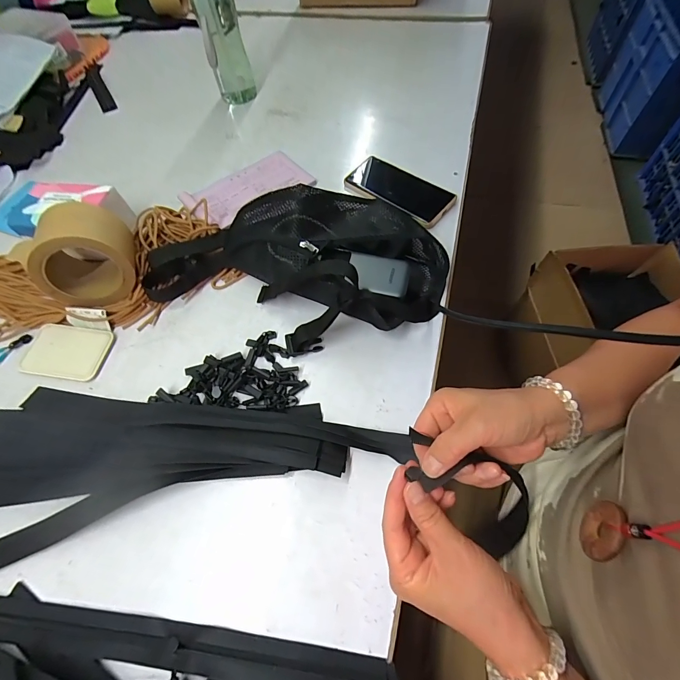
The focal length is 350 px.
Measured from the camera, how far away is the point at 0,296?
1.550ft

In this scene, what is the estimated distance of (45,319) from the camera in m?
0.454

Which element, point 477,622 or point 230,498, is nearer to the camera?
point 477,622

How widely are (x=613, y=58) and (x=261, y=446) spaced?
2.637m

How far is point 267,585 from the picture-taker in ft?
1.035

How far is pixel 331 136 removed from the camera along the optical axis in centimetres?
61.5

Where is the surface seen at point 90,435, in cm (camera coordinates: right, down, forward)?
(-27.2, 10.4, 37.9)

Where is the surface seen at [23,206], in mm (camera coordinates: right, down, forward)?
(-419, -176, 459)

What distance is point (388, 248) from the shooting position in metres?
0.445

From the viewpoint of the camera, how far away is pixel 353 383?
0.402 meters

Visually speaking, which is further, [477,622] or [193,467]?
[193,467]

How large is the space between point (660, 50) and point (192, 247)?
2.110m

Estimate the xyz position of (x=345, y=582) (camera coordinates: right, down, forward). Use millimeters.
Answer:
(5, 217, 311)

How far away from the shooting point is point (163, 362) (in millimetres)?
425

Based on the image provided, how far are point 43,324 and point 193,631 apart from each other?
40.7 centimetres

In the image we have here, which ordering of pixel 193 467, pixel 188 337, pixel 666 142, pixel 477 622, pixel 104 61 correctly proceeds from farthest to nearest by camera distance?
pixel 666 142, pixel 104 61, pixel 188 337, pixel 193 467, pixel 477 622

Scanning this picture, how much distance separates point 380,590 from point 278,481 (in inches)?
5.29

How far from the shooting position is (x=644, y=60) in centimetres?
150.3

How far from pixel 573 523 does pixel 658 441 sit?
111 mm

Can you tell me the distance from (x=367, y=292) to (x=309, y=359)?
106mm

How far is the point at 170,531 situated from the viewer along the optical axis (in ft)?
1.117

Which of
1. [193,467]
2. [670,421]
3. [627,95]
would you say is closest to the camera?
[670,421]

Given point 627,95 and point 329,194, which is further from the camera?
point 627,95
